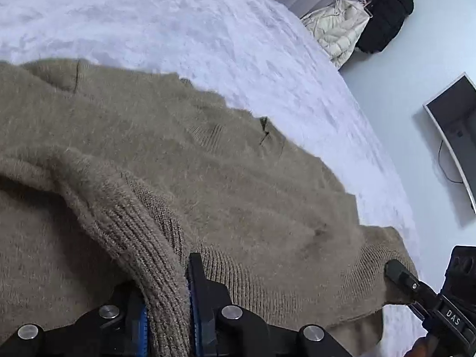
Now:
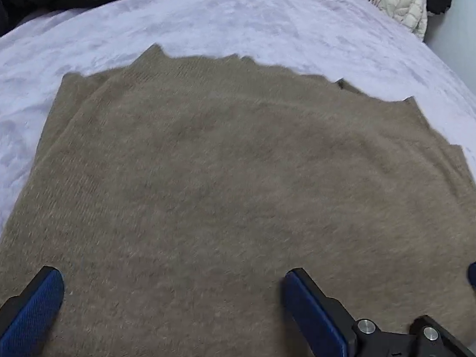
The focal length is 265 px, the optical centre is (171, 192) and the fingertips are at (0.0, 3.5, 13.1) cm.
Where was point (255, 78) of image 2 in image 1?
[190, 110]
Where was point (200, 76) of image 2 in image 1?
[138, 99]
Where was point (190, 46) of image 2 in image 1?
[130, 46]
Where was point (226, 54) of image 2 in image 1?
[165, 68]
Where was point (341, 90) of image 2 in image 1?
[264, 132]
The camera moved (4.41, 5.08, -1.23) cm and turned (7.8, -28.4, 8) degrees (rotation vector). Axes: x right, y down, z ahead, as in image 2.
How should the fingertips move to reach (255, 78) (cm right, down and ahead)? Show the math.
Match in image 1: (190, 110)
Lens distortion: too large to triangulate
Depth by eye ≈ 22.4 cm
Right of the camera ≈ 7.9 cm
Down from the camera ≈ -10.8 cm
Offset = (right, down, depth) - fingertips = (7.9, -10.8, 22.4) - (0.0, 3.5, 13.1) = (7.9, -14.3, 9.3) cm
Between the fingers? no
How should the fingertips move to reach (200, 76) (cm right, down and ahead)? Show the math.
Match in image 1: (138, 99)
Lens distortion: too large to triangulate
Depth by eye ≈ 21.9 cm
Right of the camera ≈ 2.6 cm
Down from the camera ≈ -10.4 cm
Offset = (right, down, depth) - fingertips = (2.6, -10.4, 21.9) - (0.0, 3.5, 13.1) = (2.6, -13.9, 8.8) cm
Between the fingers? no
